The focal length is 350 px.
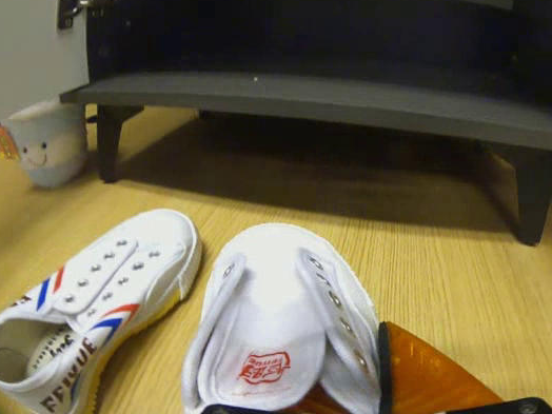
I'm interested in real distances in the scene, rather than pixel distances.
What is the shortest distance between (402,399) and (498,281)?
19.7 centimetres

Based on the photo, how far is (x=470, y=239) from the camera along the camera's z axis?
27.0cm

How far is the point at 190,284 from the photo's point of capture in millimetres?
239

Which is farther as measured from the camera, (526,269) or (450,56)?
(450,56)

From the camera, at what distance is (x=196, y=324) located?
21.8cm

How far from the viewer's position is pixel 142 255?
226mm

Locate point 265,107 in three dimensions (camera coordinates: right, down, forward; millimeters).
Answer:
(-10, -85, 251)

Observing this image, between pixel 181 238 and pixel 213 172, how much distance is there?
168mm

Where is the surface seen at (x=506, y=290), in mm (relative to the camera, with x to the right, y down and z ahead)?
(174, 82, 214)

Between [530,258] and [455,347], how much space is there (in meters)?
0.132

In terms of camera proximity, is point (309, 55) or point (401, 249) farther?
point (309, 55)

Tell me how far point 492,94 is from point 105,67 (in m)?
0.430

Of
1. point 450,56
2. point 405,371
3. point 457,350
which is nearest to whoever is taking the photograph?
point 405,371

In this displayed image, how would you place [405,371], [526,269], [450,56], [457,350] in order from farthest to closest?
[450,56]
[526,269]
[457,350]
[405,371]

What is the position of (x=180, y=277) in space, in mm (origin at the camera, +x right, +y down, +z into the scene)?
(-69, 56, 228)

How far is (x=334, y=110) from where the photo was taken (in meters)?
0.234

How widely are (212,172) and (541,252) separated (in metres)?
0.368

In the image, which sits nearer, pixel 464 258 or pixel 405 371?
pixel 405 371

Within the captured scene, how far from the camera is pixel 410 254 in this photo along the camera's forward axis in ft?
0.868

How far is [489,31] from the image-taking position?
34.6 cm

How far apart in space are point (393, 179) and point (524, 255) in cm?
17.8

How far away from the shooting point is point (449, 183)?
1.156ft

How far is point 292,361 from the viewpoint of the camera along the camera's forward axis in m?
0.112
